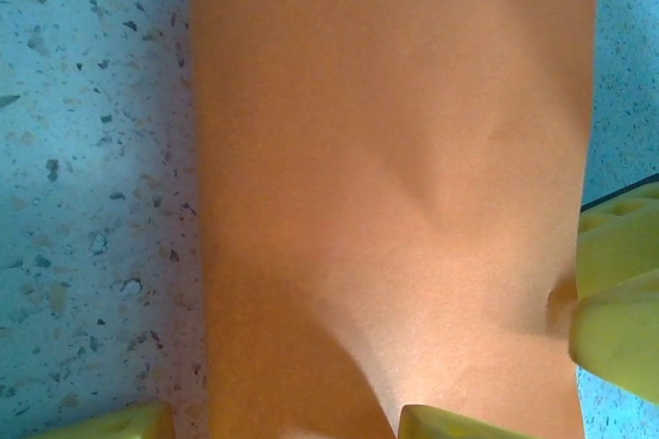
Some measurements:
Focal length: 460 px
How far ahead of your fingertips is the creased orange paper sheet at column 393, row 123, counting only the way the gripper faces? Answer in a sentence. The forward distance from the fingertips along the gripper's axis to the creased orange paper sheet at column 393, row 123 is 4.9 centimetres.
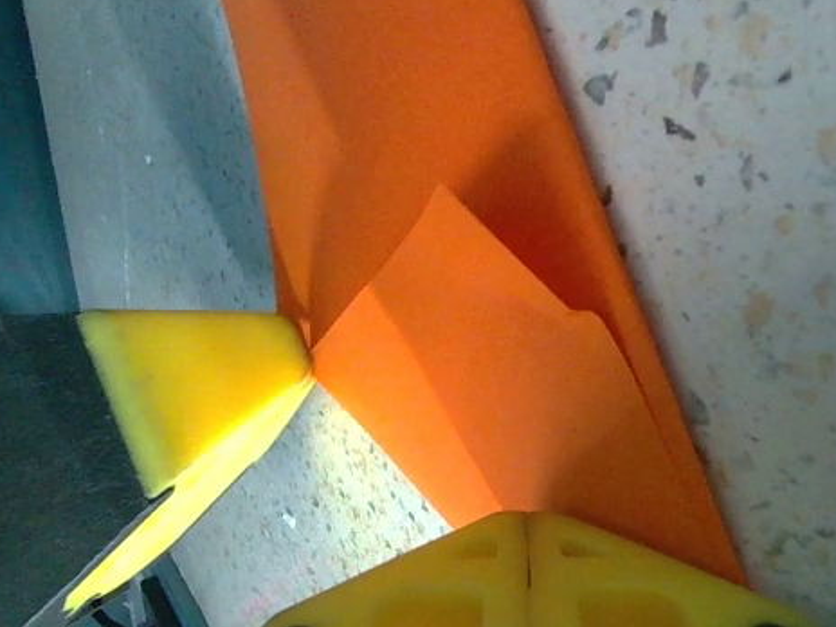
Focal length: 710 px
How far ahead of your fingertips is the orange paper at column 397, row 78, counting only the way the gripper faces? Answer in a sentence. The forward distance from the fingertips along the gripper's axis to the orange paper at column 397, row 78 is 4.1 centimetres.
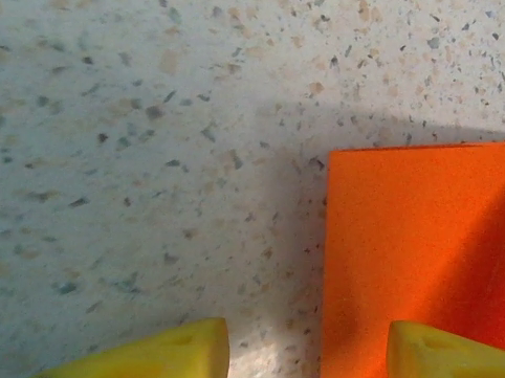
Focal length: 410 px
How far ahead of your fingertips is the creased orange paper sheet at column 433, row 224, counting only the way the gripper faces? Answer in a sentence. The forward distance from the fingertips along the gripper's axis to the creased orange paper sheet at column 433, row 224 is 3.9 centimetres.
